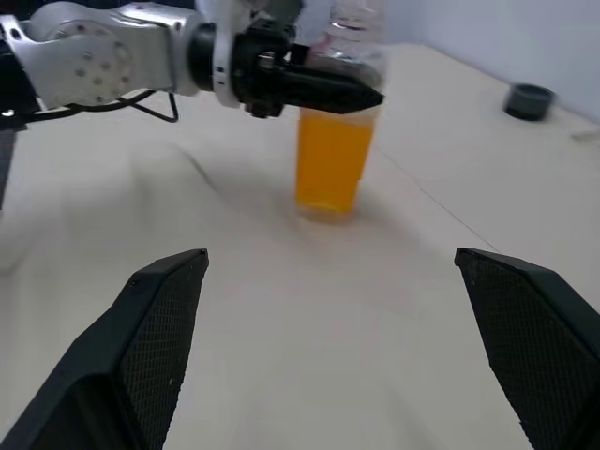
Prompt: Camera-to-pixel (65,296) range, in centimeters? Roughly is fine. Write numbers in words.
Response: twenty-six centimetres

Prompt: Could you figure out which of pixel (425,182) and pixel (309,237) is farther away?
Response: pixel (425,182)

Prompt: which is deeper pixel (284,79) or pixel (518,321)
Response: pixel (284,79)

Prompt: What is the distance between pixel (425,182) and pixel (184,58), measured point to point, in centimeters? Roughly is fine. Write numbers in words.
Response: twenty-seven centimetres

Prompt: Pixel (184,58) — depth, in centimeters? Roughly is fine. Write numbers in words.
Response: twenty-six centimetres

Prompt: how far pixel (518,321) from pixel (309,237)
(Unit: centimeters) Roughly is fine. Write numbers in words.
Response: twenty-five centimetres

